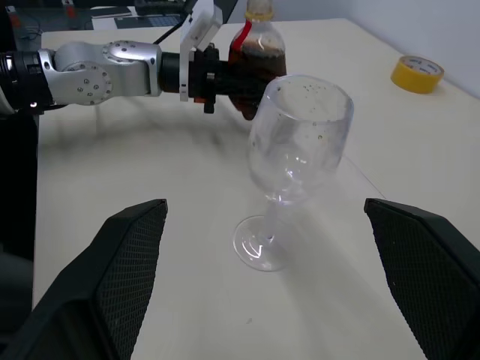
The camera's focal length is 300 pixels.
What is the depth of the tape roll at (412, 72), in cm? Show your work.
True span: about 9.0 cm
Edge pixels: (396, 66), (437, 83)
Span in pixels = sqrt((437 - 396)^2 + (83 - 66)^2) = 44 px
Depth = focal length * true span / span in pixels = 300 * 9.0 / 44 = 61.4 cm
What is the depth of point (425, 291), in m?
0.07
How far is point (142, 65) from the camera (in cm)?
34.0
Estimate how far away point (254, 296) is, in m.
0.28
